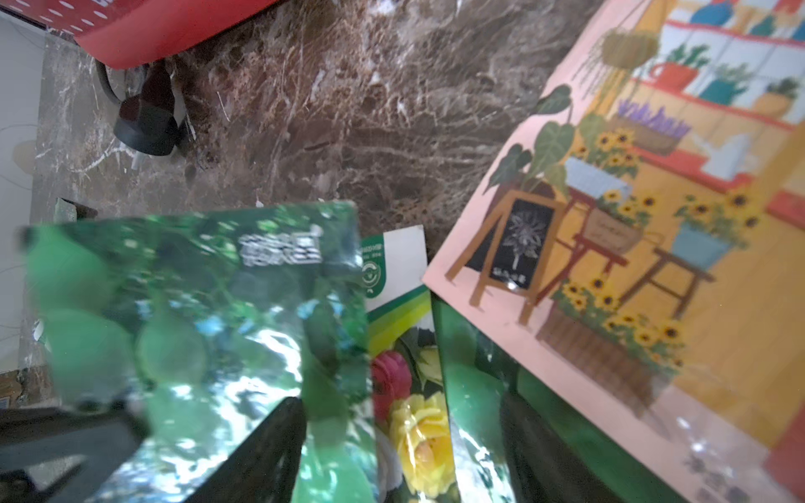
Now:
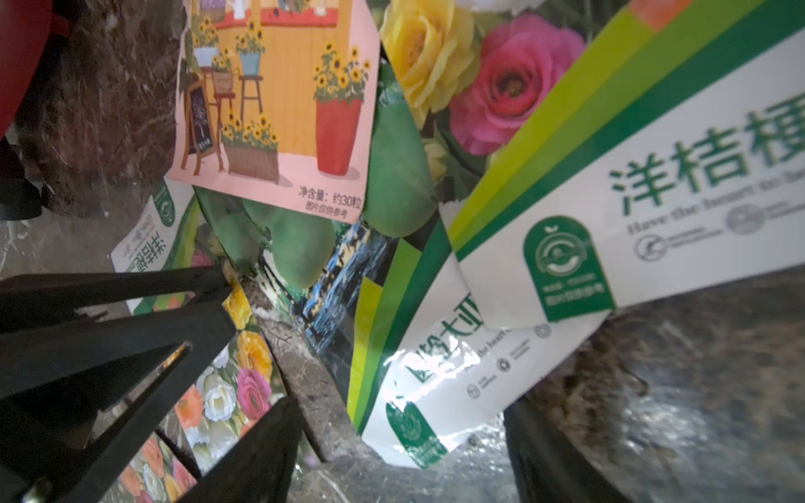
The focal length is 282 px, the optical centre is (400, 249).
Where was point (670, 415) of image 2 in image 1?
out of view
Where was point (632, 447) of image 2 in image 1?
out of view
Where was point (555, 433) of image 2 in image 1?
on the gripper
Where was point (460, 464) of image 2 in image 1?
out of view
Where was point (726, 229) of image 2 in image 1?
out of view
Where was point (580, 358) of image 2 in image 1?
out of view
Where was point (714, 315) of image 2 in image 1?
out of view
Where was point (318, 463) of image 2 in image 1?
out of view
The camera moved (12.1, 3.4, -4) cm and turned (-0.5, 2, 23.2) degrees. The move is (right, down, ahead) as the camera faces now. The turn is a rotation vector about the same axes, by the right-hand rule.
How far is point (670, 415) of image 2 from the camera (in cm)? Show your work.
In image 1: out of view, so can't triangulate
Estimated depth ≈ 7.8 cm
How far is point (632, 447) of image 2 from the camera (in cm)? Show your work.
In image 1: out of view, so can't triangulate
Estimated depth ≈ 8.3 cm
